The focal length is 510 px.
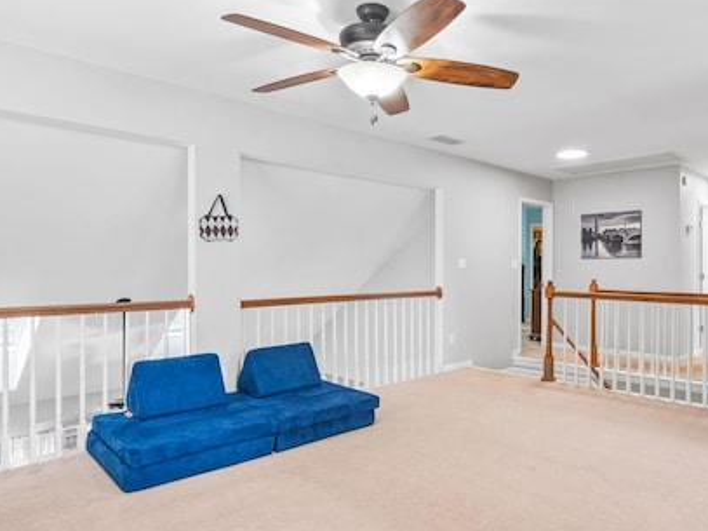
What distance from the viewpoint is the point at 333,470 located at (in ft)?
9.60

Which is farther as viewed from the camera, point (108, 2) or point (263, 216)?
point (263, 216)

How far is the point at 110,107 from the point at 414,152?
2.86 meters

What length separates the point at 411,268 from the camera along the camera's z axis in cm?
632

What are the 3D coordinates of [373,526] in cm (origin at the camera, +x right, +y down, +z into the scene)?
(9, 117, 228)

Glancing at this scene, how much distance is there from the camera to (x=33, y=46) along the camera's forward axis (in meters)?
3.21

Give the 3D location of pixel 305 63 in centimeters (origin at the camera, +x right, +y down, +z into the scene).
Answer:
(-29, -127, 327)

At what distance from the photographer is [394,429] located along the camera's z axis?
363cm

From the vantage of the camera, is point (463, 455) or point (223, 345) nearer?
point (463, 455)

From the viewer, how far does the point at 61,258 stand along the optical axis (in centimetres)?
449

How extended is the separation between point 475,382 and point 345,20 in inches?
144

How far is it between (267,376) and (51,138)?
7.18ft

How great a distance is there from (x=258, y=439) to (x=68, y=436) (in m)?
3.67

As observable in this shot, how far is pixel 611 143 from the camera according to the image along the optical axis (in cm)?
495

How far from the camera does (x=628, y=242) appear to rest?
21.0ft

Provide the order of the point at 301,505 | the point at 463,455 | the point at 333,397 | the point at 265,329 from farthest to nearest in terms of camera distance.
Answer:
the point at 265,329 → the point at 333,397 → the point at 463,455 → the point at 301,505

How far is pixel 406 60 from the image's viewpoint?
242 centimetres

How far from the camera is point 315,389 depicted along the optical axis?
12.9 feet

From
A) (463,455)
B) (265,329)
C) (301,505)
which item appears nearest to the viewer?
(301,505)

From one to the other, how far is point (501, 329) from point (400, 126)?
10.2 feet

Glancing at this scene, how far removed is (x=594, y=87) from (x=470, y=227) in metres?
2.61

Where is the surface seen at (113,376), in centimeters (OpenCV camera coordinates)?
(-262, 124, 599)
